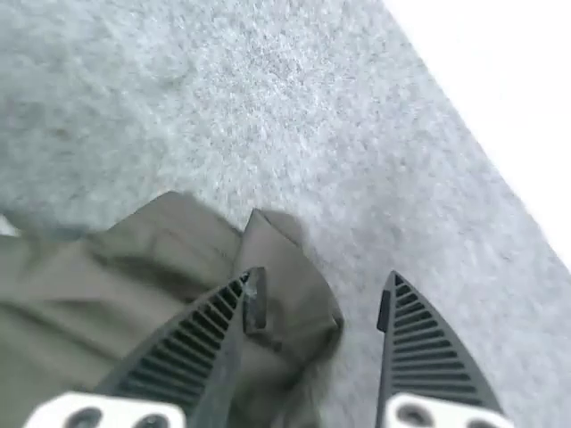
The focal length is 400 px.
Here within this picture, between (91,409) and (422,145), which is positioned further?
(422,145)

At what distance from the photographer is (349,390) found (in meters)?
0.23

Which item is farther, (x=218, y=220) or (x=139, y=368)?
(x=218, y=220)

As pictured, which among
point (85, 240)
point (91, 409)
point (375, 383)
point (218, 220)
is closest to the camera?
point (91, 409)

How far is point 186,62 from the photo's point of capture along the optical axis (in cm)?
20.7

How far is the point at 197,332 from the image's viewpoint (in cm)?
10.0

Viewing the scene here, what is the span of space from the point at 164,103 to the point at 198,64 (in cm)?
2.8

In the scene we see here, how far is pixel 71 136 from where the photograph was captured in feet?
0.60

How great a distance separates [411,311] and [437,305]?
164 mm

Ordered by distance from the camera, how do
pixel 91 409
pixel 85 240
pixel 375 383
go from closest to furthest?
pixel 91 409
pixel 85 240
pixel 375 383

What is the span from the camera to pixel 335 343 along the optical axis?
0.23 meters

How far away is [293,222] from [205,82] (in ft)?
0.29

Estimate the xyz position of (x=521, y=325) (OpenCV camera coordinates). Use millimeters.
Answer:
(161, 79, 286)

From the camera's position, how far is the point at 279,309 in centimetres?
19.8

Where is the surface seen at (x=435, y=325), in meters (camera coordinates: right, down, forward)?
(0.036, 0.028, 0.102)

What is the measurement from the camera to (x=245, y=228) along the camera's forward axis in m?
0.20

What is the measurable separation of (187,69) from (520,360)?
0.29 metres

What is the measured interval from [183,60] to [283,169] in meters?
0.08

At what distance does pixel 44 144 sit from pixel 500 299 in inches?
11.33

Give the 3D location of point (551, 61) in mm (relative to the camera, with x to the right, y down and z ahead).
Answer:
(143, -85, 223)

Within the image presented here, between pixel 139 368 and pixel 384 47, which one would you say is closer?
pixel 139 368

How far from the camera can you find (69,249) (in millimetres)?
170

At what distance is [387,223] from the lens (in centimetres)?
24.8
